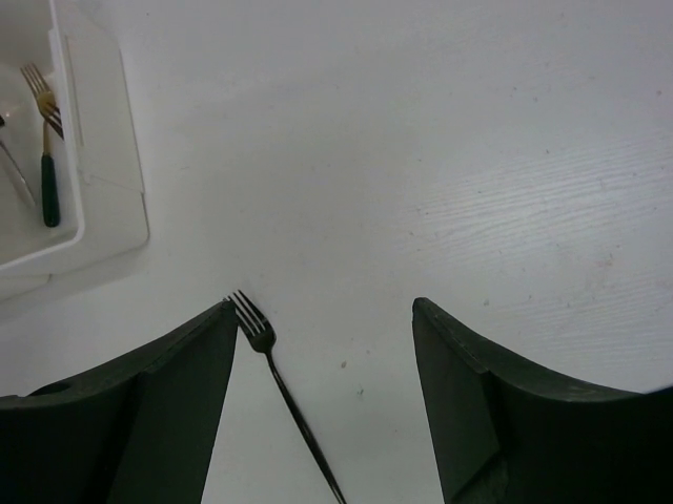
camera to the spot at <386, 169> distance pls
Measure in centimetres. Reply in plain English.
From the viewpoint of this photo, the spot at <386, 169> is 36.2 cm away.
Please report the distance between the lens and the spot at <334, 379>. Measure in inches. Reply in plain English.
The camera is separated from the spot at <334, 379> by 14.1 in.
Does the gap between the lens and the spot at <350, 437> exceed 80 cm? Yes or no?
No
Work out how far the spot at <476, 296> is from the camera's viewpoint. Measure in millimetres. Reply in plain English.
The distance from the camera to the spot at <476, 296> is 331 mm.
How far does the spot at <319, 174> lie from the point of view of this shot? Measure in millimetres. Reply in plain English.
In camera coordinates, the spot at <319, 174> has a depth of 379 mm.
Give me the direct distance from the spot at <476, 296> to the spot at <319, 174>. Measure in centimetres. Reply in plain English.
The distance from the spot at <476, 296> to the spot at <319, 174> is 17.3 cm.
